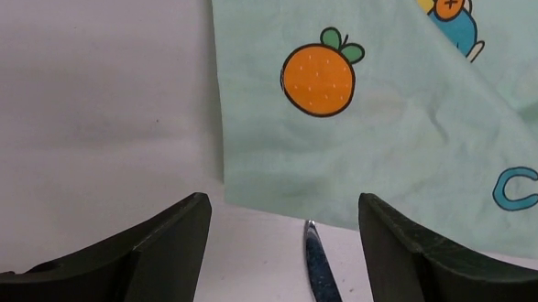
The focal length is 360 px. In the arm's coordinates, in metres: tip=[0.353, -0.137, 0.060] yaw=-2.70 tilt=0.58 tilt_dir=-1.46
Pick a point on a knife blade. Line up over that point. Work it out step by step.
Knife blade: pixel (325, 297)
Going straight down, the gripper lands at: (267, 163)
Error right in the image ≈ 0.035 m
Error up in the image ≈ -0.099 m
Image right, in the arm's axes = (cos(yaw), sin(yaw)) = (cos(-2.70), sin(-2.70)) = (-0.904, -0.427)
Image up, in the arm's axes = (-sin(yaw), cos(yaw)) = (0.427, -0.904)
Move = error right * image right + error up * image up = 0.035 * (-0.904, -0.427) + (-0.099) * (0.427, -0.904) = (-0.074, 0.075) m
Goal = tip + move = (0.353, -0.137) + (-0.074, 0.075) = (0.279, -0.062) m
Length of the move = sqrt((-0.074)^2 + 0.075^2) = 0.105 m
Already lined up (within 0.02 m)? 0.105 >= 0.02, so no
